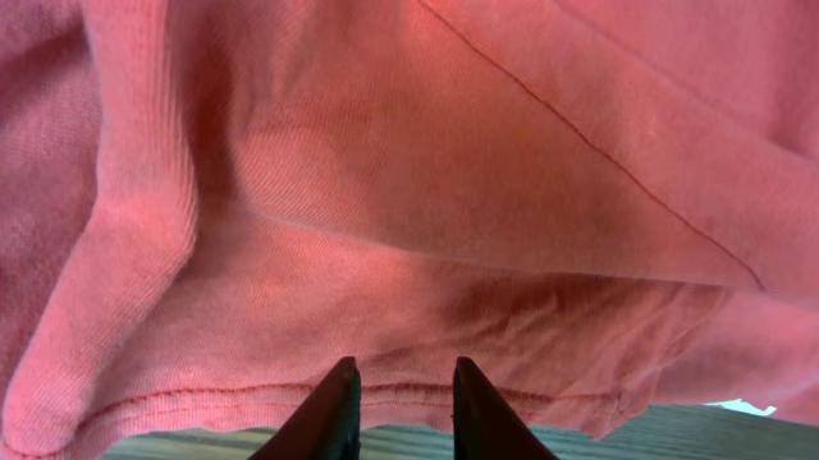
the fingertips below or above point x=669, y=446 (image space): above
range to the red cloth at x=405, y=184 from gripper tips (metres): 0.046
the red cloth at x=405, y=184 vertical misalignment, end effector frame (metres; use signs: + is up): 0.037
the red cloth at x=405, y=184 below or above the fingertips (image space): above
